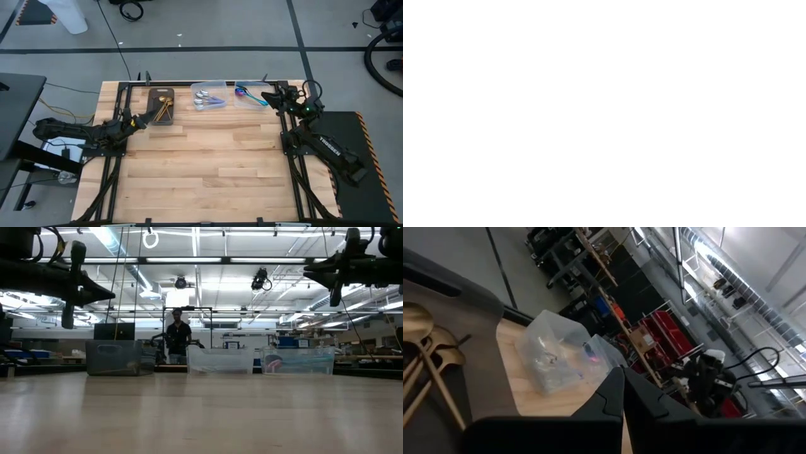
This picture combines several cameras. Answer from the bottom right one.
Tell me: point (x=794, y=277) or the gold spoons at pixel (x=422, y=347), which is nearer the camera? The gold spoons at pixel (x=422, y=347)
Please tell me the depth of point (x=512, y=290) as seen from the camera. Approximately 2.40 m
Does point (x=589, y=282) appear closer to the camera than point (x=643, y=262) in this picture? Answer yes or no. Yes
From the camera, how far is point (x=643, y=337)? Approximately 2.93 m
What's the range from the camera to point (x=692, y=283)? Approximately 4.77 m
